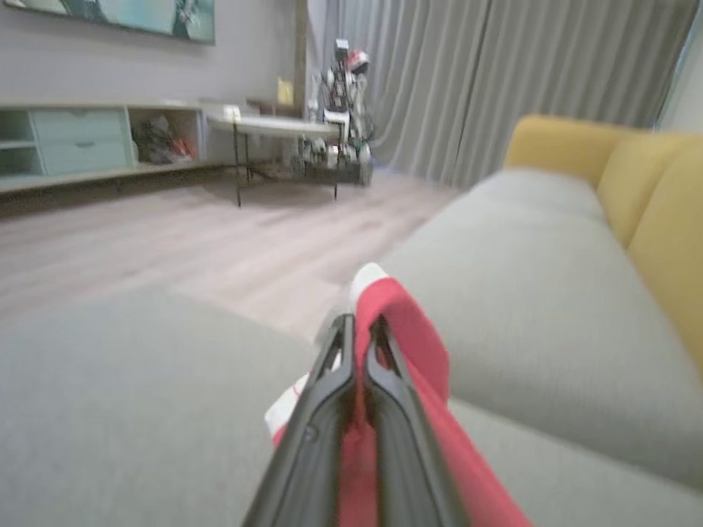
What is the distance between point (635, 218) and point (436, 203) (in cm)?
155.2

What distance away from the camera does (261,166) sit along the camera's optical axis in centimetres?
312.5

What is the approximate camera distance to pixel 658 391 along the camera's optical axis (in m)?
0.439

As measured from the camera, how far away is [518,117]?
3.209m

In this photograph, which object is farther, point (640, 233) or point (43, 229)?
point (43, 229)

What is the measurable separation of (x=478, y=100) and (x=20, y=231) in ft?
11.084

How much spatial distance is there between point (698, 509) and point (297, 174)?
2849mm

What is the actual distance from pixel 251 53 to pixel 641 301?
3.118m

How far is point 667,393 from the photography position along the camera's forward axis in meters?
0.437

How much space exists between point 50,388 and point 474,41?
375.7 centimetres

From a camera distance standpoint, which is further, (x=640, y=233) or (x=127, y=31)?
(x=127, y=31)

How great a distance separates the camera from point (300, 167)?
9.576ft

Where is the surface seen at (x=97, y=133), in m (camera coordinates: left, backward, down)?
(1.274, -1.848, -0.650)

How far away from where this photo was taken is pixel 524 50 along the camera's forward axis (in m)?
3.057

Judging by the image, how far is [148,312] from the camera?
0.452m

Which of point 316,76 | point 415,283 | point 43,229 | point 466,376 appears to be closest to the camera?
point 466,376

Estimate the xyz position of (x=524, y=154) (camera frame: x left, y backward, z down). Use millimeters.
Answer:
(-1181, -2512, -739)

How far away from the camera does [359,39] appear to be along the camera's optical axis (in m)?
3.652

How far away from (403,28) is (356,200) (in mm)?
1959

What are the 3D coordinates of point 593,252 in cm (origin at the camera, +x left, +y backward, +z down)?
(-58.5, -86.8, -2.7)

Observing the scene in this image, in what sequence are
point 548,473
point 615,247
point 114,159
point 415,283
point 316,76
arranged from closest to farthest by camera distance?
point 548,473
point 415,283
point 615,247
point 114,159
point 316,76

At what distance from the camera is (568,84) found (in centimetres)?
297.7

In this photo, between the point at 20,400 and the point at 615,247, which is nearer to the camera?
the point at 20,400
